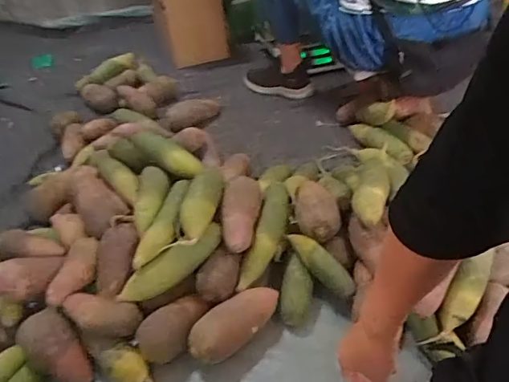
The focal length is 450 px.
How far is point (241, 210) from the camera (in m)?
0.80
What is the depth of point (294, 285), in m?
0.78
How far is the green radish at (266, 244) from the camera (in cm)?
84.5
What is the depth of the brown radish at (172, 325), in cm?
74.2
